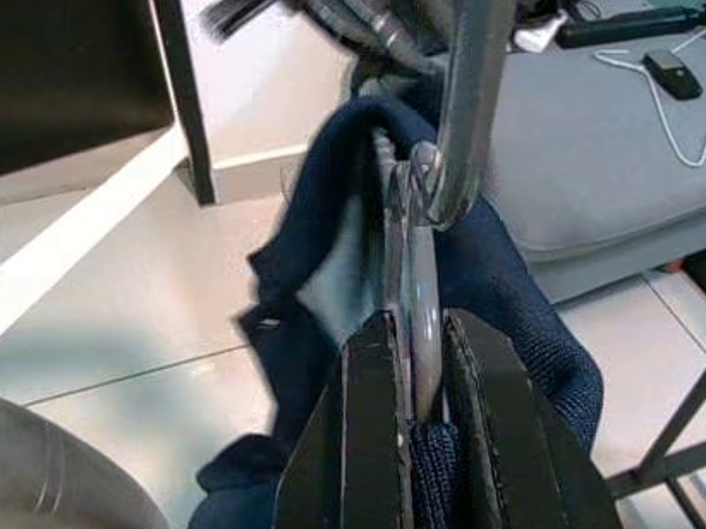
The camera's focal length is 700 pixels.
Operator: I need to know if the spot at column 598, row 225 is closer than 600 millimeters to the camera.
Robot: no
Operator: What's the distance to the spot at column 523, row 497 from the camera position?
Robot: Somewhere near 70 millimeters.
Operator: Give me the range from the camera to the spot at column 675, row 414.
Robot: I'd say 738 millimeters.
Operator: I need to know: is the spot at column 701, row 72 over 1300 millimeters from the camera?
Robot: no
